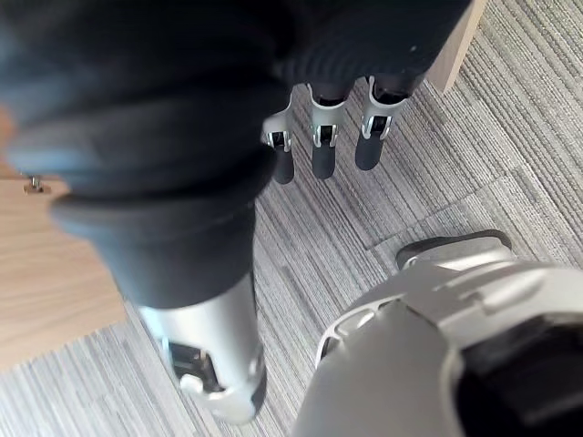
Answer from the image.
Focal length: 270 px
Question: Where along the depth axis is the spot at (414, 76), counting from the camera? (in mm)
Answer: 123 mm

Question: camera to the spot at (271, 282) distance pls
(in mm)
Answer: 679 mm

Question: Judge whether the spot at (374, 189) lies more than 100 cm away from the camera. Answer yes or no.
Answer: no

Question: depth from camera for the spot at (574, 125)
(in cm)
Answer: 44.1 cm

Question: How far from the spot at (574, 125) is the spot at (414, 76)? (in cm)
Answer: 53.3 cm

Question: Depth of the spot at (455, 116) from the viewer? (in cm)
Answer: 50.0 cm

